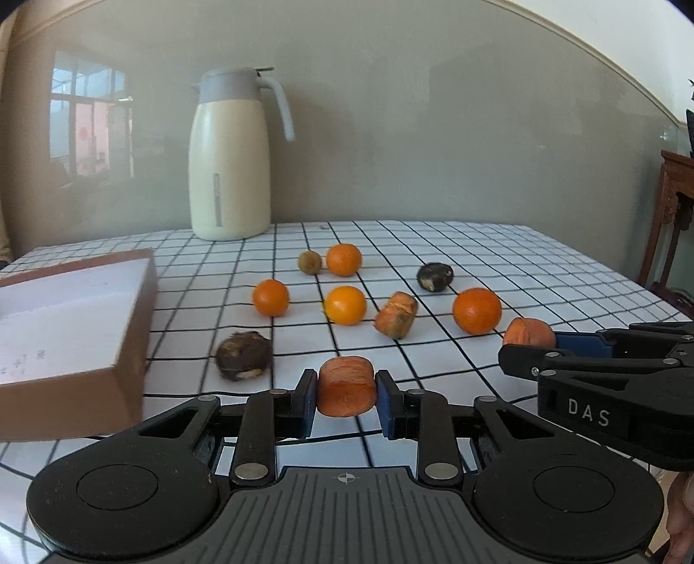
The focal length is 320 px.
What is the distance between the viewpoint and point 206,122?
395 millimetres

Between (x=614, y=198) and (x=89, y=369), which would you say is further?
(x=614, y=198)

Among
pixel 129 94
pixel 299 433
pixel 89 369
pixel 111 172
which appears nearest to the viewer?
pixel 299 433

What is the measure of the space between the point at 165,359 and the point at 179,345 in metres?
0.02

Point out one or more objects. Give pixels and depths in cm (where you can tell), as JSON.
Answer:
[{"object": "wooden stand", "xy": [677, 208]}, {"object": "cream thermos jug", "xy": [230, 156], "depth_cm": 41.7}, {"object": "checked tablecloth", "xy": [499, 260], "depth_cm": 44.3}, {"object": "orange carrot chunk", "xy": [346, 385], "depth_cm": 13.5}, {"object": "open brown cardboard box", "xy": [87, 373], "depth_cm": 12.1}]

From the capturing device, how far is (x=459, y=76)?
1.721 ft

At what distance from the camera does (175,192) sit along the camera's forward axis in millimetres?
526

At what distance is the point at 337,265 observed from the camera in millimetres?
350

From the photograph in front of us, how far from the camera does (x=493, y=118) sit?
0.57 m

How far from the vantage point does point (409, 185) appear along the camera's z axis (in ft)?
2.00

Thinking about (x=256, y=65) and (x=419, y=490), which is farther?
(x=256, y=65)

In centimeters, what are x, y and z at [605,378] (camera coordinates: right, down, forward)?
(9.5, 2.9, 8.8)

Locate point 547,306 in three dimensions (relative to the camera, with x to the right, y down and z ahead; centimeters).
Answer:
(22.4, 0.8, 31.3)

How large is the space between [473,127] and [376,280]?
47.0 cm

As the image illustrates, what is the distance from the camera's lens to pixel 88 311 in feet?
0.83

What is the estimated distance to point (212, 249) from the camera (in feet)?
1.43

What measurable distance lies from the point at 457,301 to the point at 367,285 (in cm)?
11.3

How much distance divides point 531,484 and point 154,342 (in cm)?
26.6
